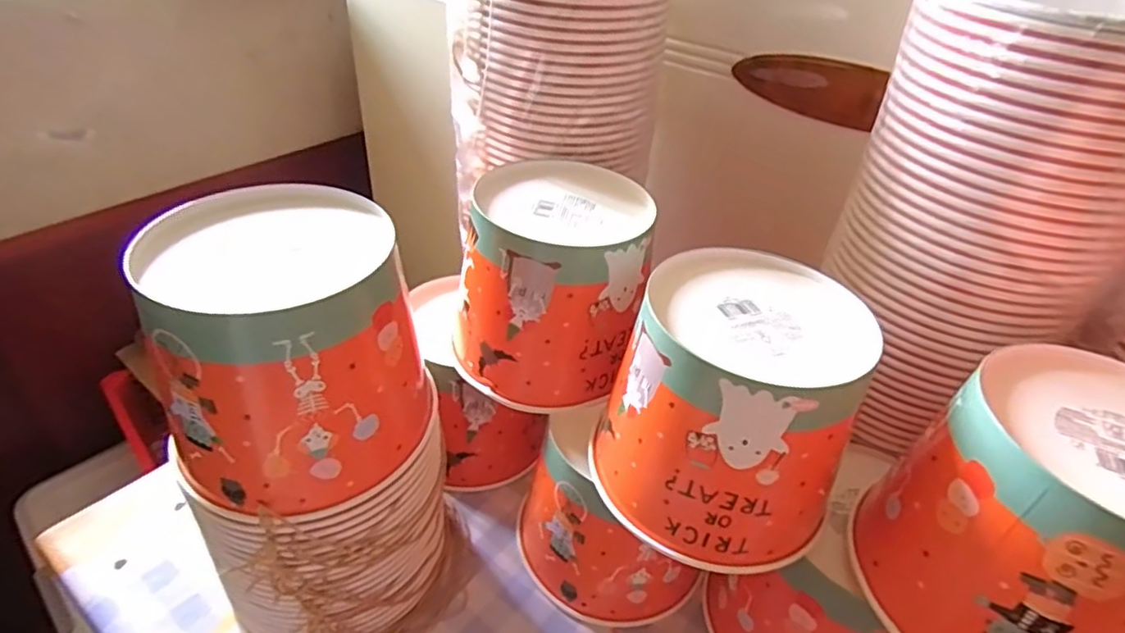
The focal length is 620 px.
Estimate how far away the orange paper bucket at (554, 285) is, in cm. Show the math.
Endpoints: (547, 160), (547, 412)
Physical span ≈ 19.1 cm
Span in pixels = 412 - 160 = 252 px
Depth = focal length × physical span / span in pixels = 620 × 19.1 / 252 = 47.0 cm
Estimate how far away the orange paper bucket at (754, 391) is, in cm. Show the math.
Endpoints: (785, 258), (679, 561)
Physical span ≈ 19.9 cm
Span in pixels = √((785 - 679)² + (561 - 258)²) = 321 px
Depth = focal length × physical span / span in pixels = 620 × 19.9 / 321 = 38.4 cm
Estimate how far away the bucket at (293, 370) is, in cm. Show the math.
Endpoints: (235, 188), (326, 509)
Physical span ≈ 19.4 cm
Span in pixels = √((326 - 235)² + (509 - 188)²) = 334 px
Depth = focal length × physical span / span in pixels = 620 × 19.4 / 334 = 36.0 cm
